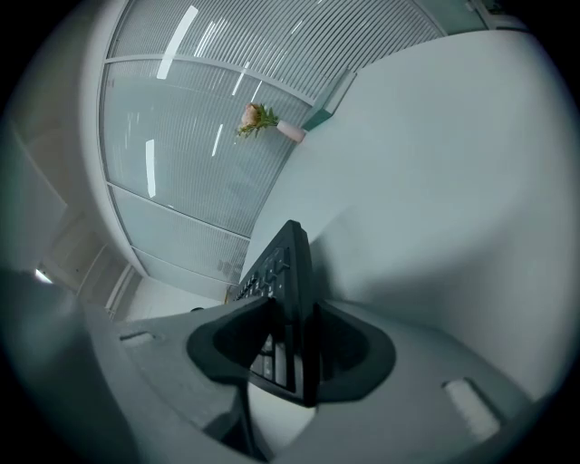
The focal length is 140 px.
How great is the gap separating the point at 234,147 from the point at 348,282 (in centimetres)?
87.4

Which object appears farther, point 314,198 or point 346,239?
point 314,198

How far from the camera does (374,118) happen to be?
149 mm

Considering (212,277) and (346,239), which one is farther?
(212,277)

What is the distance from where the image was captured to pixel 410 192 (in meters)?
0.086

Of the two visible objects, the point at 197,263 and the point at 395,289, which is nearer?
the point at 395,289

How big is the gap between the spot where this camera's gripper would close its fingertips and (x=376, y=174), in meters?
0.153

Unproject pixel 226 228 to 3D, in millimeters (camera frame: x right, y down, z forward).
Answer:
(-551, -21, 1139)

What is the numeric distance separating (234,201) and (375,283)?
101.5 cm

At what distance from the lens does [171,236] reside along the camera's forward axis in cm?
120.3

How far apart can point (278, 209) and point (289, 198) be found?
8.2cm

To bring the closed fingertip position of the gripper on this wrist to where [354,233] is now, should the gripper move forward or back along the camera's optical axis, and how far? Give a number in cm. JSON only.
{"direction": "forward", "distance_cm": 2.4}

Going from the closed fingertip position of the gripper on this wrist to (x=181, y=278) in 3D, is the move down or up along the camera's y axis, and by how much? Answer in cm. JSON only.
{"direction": "down", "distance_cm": 75.1}

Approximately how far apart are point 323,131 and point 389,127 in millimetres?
257

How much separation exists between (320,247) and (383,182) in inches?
4.24

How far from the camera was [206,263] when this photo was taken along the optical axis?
1.526 m

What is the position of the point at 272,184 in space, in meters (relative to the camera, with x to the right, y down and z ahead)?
(-0.109, -0.307, 0.868)

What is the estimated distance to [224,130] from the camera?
62.1cm

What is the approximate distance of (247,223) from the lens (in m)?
1.101

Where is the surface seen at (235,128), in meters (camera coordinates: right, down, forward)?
(-0.296, -0.568, 0.621)

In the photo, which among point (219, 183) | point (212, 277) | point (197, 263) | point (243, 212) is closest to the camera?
point (219, 183)

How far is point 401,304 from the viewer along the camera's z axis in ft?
0.224

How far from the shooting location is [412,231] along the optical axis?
78 millimetres

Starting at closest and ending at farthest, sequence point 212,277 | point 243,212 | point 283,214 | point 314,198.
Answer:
point 314,198 → point 283,214 → point 243,212 → point 212,277

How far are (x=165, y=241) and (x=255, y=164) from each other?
1.421 meters

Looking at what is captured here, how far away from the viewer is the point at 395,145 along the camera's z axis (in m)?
0.109

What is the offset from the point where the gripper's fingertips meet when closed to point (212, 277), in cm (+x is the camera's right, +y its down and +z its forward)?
(-110.0, 62.2, 167.2)
